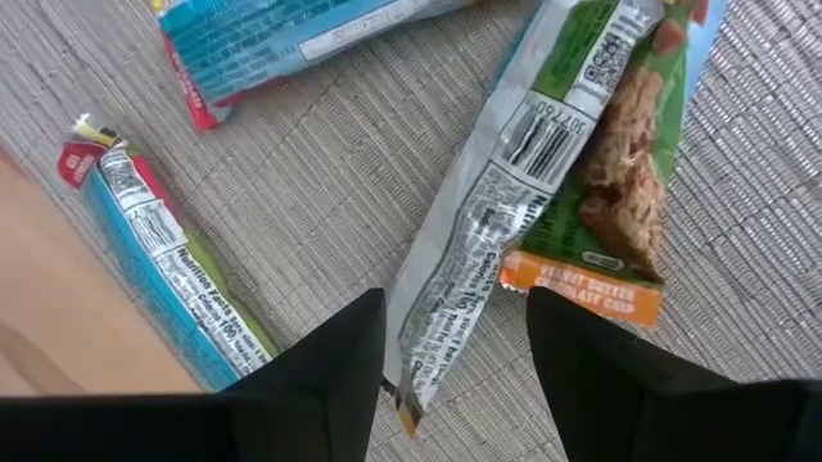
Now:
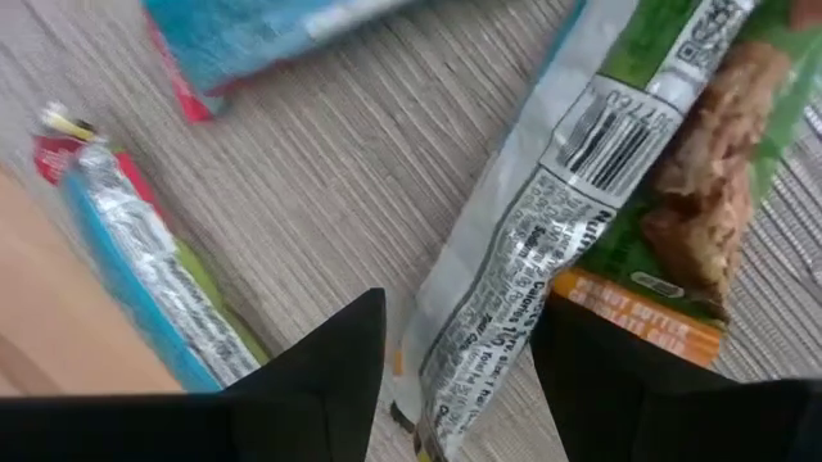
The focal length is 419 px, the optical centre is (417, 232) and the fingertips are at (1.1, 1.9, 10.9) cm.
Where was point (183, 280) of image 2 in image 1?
[192, 268]
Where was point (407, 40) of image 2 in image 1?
[387, 61]
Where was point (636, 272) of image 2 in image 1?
[584, 252]
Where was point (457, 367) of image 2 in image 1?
[429, 327]
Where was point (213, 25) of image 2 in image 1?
[225, 48]
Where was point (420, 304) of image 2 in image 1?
[399, 281]
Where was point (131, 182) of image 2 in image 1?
[146, 182]
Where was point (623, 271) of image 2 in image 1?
[575, 253]
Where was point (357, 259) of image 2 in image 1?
[346, 247]
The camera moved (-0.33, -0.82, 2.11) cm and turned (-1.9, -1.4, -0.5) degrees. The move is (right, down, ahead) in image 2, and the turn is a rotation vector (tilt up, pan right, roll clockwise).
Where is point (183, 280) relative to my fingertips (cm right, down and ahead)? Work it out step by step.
In image 1: (192, 268)
Lens distortion: small
Without the rotation = (192, 268) rotated by (1.9, 1.4, 0.5) degrees = (205, 252)
Shift in y = 252 − 280 = -28 px
Pixels from centre = 252 − 232 = 20 px
Depth = (focal length × move down − pixels from centre × move ahead) / shift = (419 × (-0.82) − 20 × 2.11) / (-28) = (-343.58 − 42.2) / (-28) = -385.78 / (-28) = 13.8 cm
Right of the camera = (x − centre x) × depth / focal length = (183 − 417) × 13.8 / 419 = -7.7 cm
Down from the camera = (y − centre y) × depth / focal length = (280 − 232) × 13.8 / 419 = 1.6 cm
Offset = (right, down, depth) − fingertips = (-7.7, 1.6, 13.8) − (1.1, 1.9, 10.9) = (-8.8, -0.3, 2.9) cm
Between the fingers? no
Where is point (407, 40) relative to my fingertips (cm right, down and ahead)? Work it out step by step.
In image 1: (387, 61)
Lens distortion: small
Without the rotation = (387, 61) rotated by (1.9, 1.4, 0.5) degrees = (398, 45)
Shift in x = 398 − 407 = -9 px, too small to triangulate
Estimated depth ≈ 10.8 cm
Right of the camera = (x − centre x) × depth / focal length = (407 − 417) × 10.8 / 419 = -0.3 cm
Down from the camera = (y − centre y) × depth / focal length = (40 − 232) × 10.8 / 419 = -4.9 cm
Offset = (right, down, depth) − fingertips = (-0.3, -4.9, 10.8) − (1.1, 1.9, 10.9) = (-1.4, -6.8, -0.1) cm
Between the fingers? no
